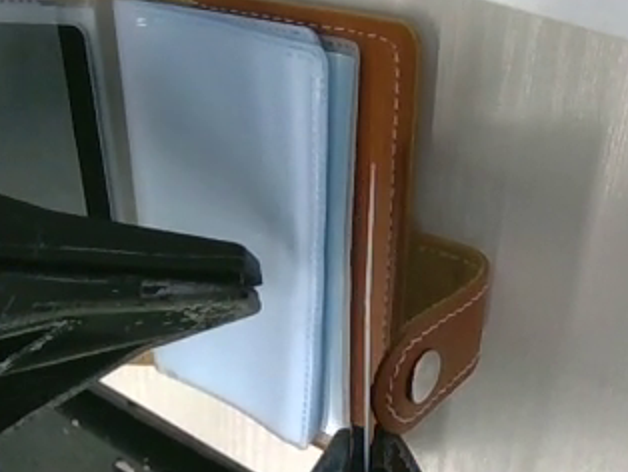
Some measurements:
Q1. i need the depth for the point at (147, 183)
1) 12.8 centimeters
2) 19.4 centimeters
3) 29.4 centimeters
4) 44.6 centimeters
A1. 2) 19.4 centimeters

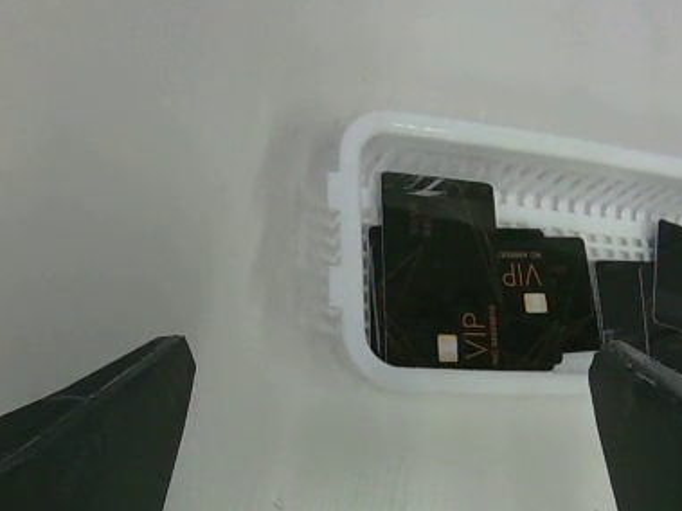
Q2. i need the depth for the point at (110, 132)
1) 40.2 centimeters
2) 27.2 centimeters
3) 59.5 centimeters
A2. 2) 27.2 centimeters

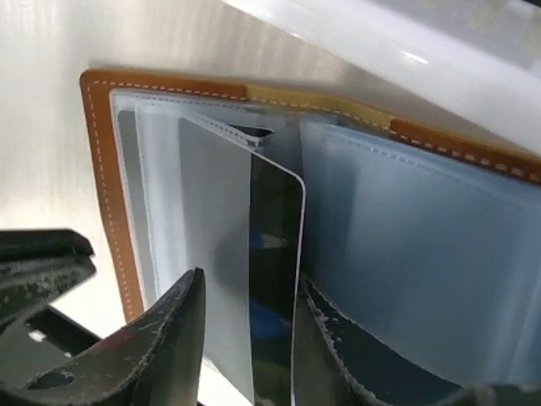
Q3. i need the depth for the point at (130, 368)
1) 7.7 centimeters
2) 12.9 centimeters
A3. 1) 7.7 centimeters

